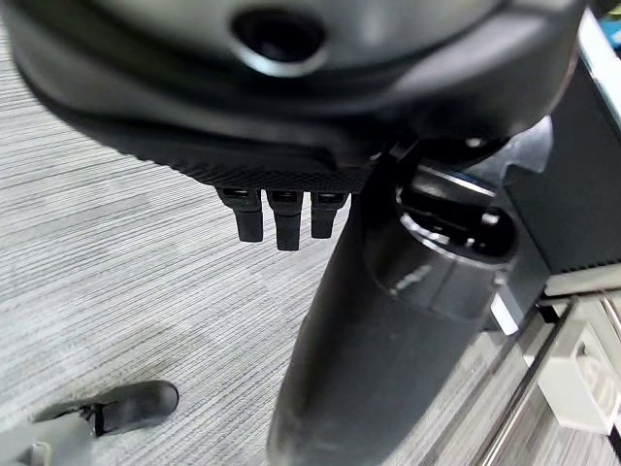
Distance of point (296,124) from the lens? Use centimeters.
Roughly 5.3 cm.
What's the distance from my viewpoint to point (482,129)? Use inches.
Roughly 2.2 in.
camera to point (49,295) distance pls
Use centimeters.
Roughly 50.9 cm.
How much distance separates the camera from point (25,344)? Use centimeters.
Roughly 48.0 cm.
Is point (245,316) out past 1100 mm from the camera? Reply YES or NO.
NO.
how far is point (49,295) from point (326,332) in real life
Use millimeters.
Roughly 644 mm.
